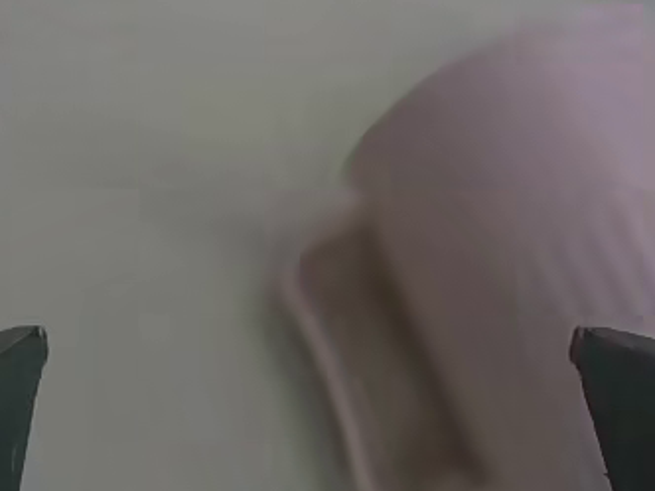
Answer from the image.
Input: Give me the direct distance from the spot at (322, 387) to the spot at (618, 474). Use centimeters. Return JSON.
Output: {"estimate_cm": 11.1}
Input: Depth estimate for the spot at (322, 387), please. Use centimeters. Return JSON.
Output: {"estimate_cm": 19.7}
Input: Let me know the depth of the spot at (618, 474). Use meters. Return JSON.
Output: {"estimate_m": 0.091}
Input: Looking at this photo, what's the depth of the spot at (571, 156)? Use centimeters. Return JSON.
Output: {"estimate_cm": 15.4}
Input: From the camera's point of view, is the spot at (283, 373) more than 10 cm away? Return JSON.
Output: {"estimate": true}
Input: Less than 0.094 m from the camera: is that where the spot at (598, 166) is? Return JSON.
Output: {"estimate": false}
